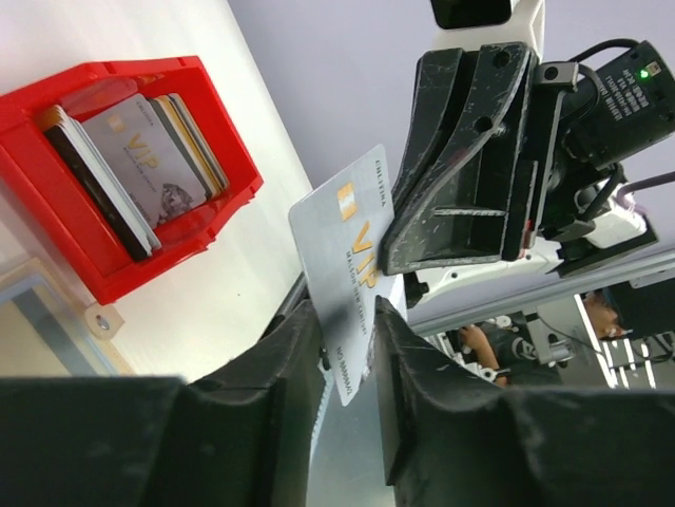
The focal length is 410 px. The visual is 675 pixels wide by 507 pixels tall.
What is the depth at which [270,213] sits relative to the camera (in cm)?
55.9

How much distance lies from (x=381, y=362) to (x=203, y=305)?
11.10 inches

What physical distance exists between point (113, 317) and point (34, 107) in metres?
0.122

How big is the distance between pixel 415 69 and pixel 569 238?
0.489 meters

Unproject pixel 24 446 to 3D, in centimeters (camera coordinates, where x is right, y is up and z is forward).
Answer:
(-2.4, -1.4, 3.1)

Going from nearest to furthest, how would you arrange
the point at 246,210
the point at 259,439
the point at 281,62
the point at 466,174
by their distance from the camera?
the point at 259,439, the point at 466,174, the point at 246,210, the point at 281,62

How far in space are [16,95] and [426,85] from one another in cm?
21.0

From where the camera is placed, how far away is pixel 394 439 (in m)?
0.084

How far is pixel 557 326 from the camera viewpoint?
41.02 inches

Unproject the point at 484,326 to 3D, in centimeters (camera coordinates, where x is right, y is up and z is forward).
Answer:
(55.7, -28.5, 161.4)

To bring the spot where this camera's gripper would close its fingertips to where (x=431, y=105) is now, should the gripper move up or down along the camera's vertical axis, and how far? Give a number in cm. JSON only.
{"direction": "up", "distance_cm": 9.2}

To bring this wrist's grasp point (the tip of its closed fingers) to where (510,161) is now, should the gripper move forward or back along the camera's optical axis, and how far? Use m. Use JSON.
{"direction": "forward", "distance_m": 0.048}

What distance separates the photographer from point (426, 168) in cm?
18.3

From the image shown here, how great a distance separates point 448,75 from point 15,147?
22.6 centimetres

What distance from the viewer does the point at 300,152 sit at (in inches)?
31.40

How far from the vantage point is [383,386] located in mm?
111

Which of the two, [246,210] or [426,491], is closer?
[426,491]

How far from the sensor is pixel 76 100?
23.8 centimetres

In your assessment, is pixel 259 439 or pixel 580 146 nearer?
pixel 259 439

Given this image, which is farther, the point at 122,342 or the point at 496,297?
the point at 496,297

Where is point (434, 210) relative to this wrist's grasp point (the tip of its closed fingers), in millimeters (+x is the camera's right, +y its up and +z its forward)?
(38, 38, 27)

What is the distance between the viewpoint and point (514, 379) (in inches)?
60.78

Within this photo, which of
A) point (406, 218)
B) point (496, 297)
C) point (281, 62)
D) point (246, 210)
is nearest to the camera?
point (406, 218)

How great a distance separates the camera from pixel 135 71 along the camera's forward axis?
25.4cm

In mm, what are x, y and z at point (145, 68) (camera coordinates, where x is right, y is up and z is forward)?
(-128, 120, 264)

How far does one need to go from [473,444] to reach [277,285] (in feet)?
1.566

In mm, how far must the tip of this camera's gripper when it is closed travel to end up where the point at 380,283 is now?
23
